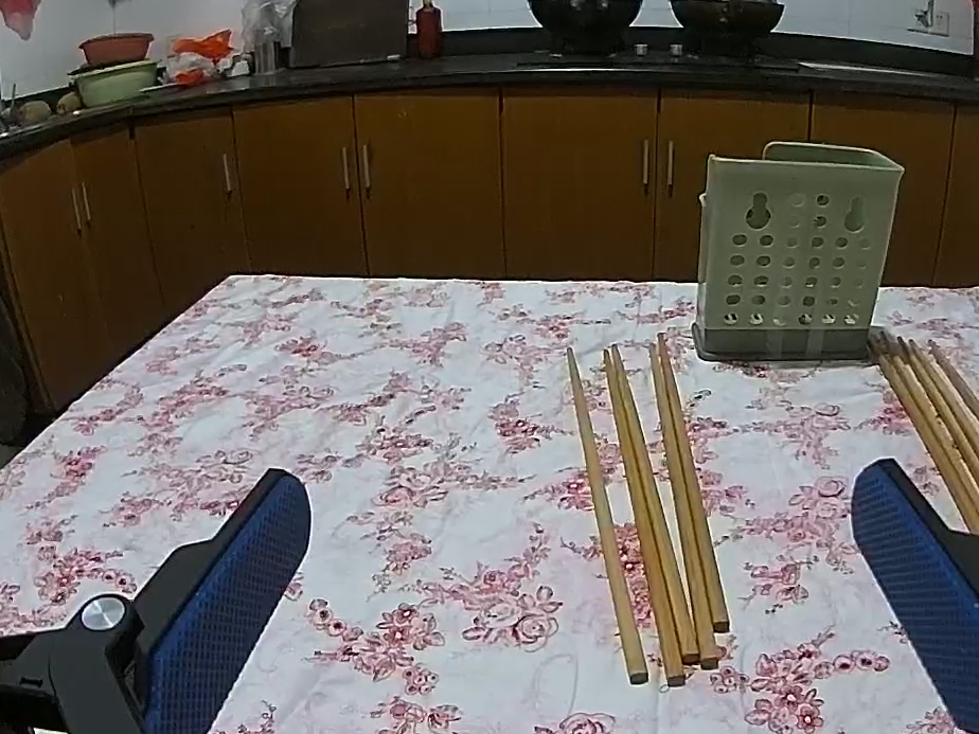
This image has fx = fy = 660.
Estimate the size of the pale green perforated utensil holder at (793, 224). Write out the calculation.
Real size ≈ 15.7 cm
Edge pixels: (791, 360), (804, 143)
Apparent size = √((804 - 791)² + (360 - 143)²) = 217 px
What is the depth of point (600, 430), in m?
0.374
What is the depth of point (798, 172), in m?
0.396
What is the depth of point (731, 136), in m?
1.537
